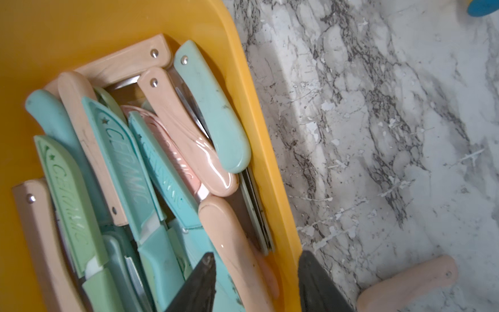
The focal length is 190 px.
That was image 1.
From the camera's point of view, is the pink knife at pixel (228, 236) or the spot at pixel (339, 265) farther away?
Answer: The spot at pixel (339, 265).
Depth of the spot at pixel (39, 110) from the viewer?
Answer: ~0.122 m.
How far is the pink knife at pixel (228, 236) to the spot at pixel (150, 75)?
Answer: ~0.115 m.
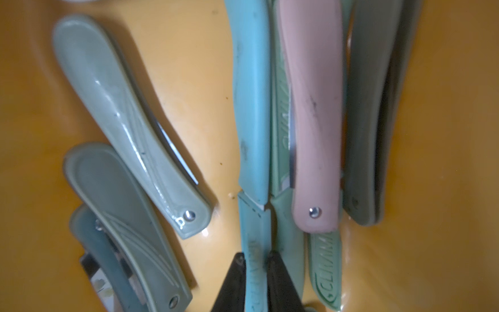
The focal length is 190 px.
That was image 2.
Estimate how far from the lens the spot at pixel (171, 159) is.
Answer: ~0.090 m.
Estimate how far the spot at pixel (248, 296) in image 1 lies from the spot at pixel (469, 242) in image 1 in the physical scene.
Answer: ~0.224 m.
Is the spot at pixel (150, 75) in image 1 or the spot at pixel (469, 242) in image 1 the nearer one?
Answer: The spot at pixel (150, 75) in image 1.
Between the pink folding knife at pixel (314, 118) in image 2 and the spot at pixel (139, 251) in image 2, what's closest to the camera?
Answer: The pink folding knife at pixel (314, 118) in image 2.
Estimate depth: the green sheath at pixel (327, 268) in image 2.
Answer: ~0.106 m.
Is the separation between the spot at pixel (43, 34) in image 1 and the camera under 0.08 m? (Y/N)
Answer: N.
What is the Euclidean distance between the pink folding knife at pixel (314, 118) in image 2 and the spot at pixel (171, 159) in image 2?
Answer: ~0.065 m.
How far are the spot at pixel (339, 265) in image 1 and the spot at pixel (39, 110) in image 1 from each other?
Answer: ~0.248 m.
